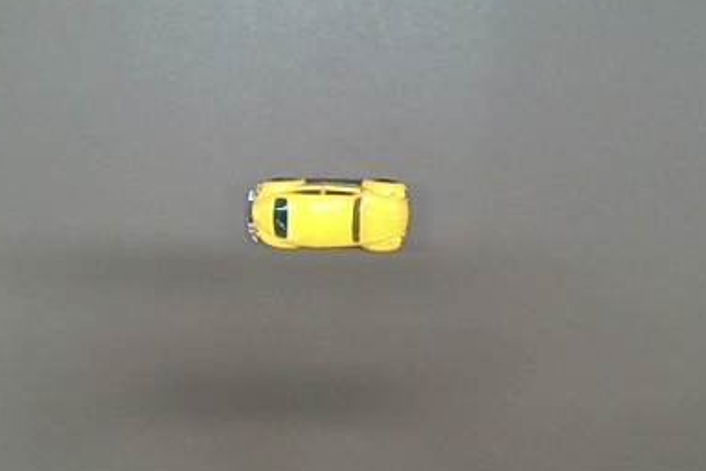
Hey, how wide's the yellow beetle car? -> 46 millimeters.
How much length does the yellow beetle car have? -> 106 millimeters.
